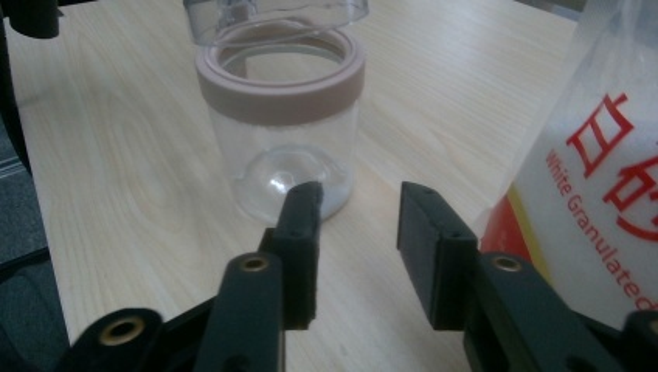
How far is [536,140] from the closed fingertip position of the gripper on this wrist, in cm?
7.5

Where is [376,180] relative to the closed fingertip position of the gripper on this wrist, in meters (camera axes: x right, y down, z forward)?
(0.024, -0.010, 0.116)

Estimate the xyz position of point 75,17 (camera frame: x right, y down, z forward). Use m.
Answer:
(-0.308, -0.205, 0.407)

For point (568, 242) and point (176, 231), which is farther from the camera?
point (176, 231)

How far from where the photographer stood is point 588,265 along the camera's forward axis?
0.094 m

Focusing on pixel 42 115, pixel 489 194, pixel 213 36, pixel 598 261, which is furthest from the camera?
pixel 42 115

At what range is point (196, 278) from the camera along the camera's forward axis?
0.177 metres

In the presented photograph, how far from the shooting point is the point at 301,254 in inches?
2.78

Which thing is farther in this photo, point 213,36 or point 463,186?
point 463,186

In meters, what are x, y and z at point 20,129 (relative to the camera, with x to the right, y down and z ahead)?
(-0.256, -0.047, 0.279)

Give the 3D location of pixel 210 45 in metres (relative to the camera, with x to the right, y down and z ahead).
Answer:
(-0.056, -0.066, 0.159)

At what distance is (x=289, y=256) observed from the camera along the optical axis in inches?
2.78

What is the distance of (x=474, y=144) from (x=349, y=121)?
0.449ft

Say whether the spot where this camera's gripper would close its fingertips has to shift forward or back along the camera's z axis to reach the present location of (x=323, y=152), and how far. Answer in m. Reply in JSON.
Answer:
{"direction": "forward", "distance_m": 0.052}

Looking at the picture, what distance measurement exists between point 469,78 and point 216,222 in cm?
27.2

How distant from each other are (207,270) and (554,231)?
159 mm

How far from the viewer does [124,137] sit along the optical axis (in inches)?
10.10

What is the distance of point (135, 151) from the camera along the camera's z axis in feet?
0.808

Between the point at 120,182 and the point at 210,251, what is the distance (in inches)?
3.60

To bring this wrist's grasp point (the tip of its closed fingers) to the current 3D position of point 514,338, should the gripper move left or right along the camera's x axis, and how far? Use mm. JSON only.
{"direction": "right", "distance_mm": 21}

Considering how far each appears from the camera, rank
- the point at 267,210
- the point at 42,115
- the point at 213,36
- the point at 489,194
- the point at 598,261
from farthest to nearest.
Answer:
the point at 42,115 → the point at 489,194 → the point at 267,210 → the point at 213,36 → the point at 598,261

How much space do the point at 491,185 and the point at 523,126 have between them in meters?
0.084

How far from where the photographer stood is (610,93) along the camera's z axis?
9.6cm

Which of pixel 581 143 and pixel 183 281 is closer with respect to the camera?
pixel 581 143

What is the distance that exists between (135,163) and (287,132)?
0.151 metres

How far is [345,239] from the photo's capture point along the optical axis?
19.5 centimetres

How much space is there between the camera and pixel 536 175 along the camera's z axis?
122mm
